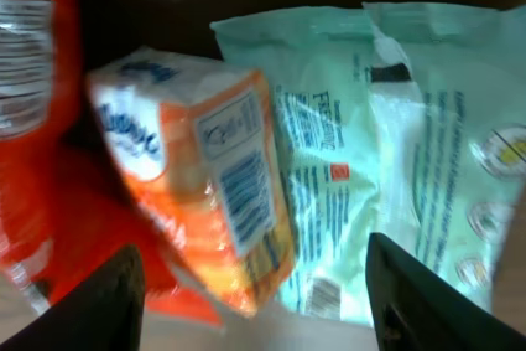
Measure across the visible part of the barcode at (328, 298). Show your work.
Physical span ≈ 1.2 cm
Edges: (308, 296), (341, 300)
Span in pixels = √((341 − 308)² + (300 − 296)²) = 33 px
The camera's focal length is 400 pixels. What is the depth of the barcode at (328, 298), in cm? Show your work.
Depth = focal length × physical span ÷ span in pixels = 400 × 1.2 ÷ 33 = 14.5 cm
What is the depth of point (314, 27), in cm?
9.8
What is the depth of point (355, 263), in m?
0.128
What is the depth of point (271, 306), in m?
0.193
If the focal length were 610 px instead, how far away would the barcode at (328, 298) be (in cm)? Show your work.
Depth = focal length × physical span ÷ span in pixels = 610 × 1.2 ÷ 33 = 22.2 cm
